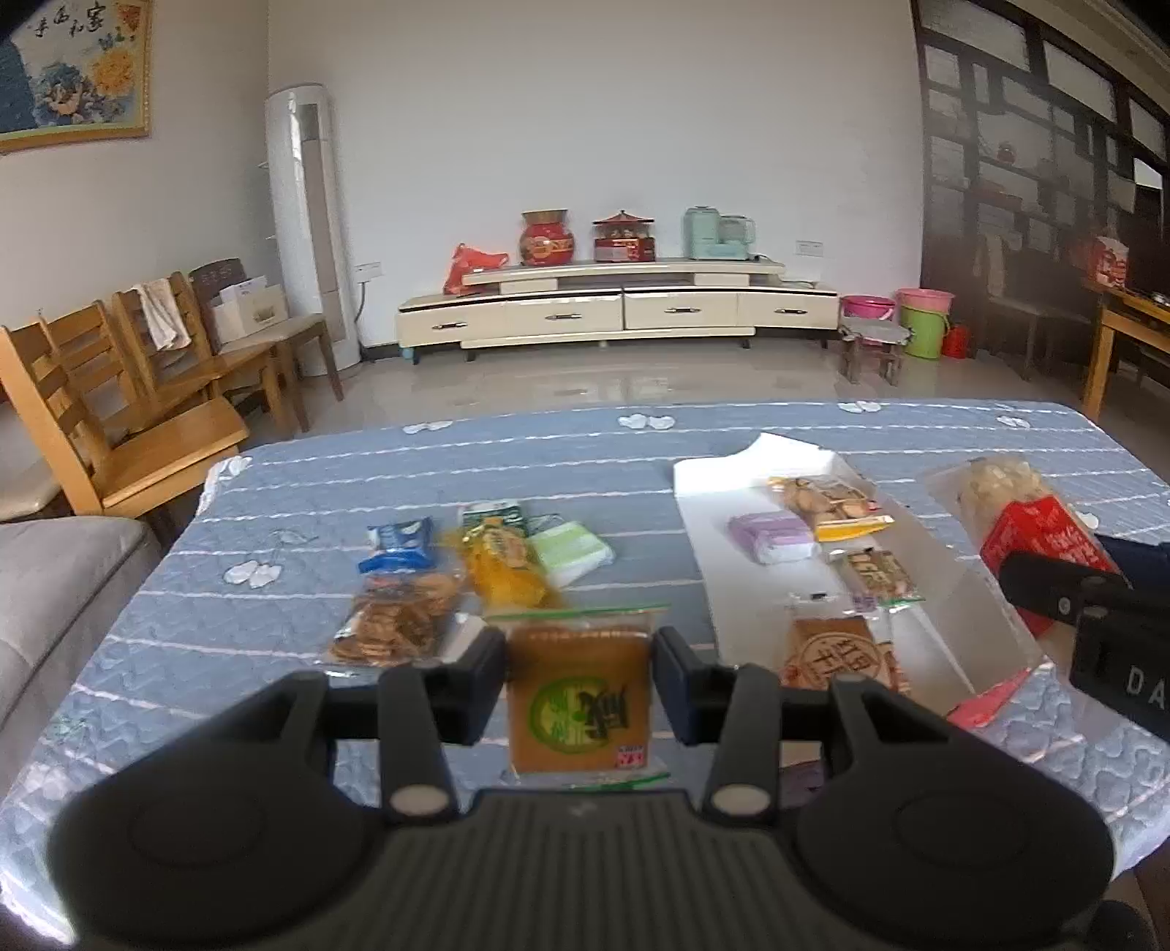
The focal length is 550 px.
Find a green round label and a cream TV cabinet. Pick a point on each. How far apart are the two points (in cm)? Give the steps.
Green round label: at (579, 698), depth: about 13.2 cm
Cream TV cabinet: at (614, 308), depth: about 239.8 cm
Difference across the image: about 103.2 cm
Depth difference = 239.8 - 13.2 = 226.6 cm
Distance = sqrt(difference across the image^2 + depth difference^2) = sqrt(103.2^2 + 226.6^2) = 249.0 cm
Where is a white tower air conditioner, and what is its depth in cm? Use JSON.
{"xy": [308, 219], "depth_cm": 202.4}
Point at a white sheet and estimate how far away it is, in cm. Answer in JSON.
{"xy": [775, 469], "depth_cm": 46.3}
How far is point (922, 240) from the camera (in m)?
2.290
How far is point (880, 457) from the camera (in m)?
0.512
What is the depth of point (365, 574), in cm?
39.8
